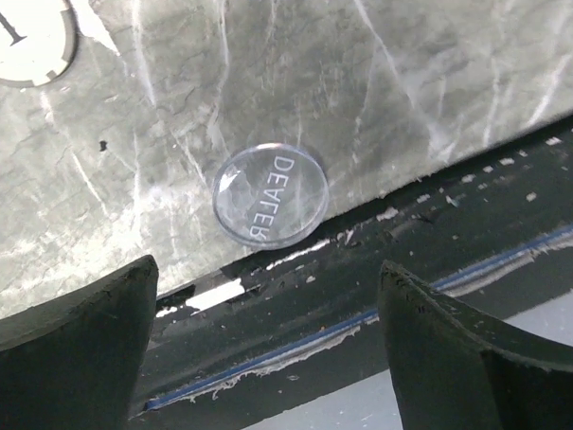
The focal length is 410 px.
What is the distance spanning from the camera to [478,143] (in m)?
0.18

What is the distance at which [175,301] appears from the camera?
205 millimetres

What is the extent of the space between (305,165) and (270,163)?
15 millimetres

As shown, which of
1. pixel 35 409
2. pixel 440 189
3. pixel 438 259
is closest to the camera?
pixel 35 409

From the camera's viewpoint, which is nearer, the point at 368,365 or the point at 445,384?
the point at 445,384

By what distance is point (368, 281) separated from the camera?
8.60 inches

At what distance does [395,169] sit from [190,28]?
0.335 ft

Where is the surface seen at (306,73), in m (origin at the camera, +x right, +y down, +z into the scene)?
(0.007, -0.053, 0.152)

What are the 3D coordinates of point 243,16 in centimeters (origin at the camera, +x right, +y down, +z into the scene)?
(-1.4, -6.7, 13.8)

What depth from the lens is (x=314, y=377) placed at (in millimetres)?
251

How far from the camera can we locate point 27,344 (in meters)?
0.07

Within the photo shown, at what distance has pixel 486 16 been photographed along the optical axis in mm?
152

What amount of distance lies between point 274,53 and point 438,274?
14.8 centimetres

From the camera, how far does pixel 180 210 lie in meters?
0.18

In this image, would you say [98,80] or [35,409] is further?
[98,80]

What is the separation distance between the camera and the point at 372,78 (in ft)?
0.52

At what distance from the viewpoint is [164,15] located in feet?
0.44

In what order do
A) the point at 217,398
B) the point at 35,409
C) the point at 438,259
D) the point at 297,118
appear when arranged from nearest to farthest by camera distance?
the point at 35,409, the point at 297,118, the point at 438,259, the point at 217,398

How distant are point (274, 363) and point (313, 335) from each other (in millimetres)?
28

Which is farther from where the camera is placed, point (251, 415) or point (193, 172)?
point (251, 415)

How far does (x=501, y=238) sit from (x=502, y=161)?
0.158 ft

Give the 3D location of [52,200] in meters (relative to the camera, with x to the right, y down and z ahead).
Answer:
(-0.094, -0.006, 0.163)

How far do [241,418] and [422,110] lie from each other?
0.21m
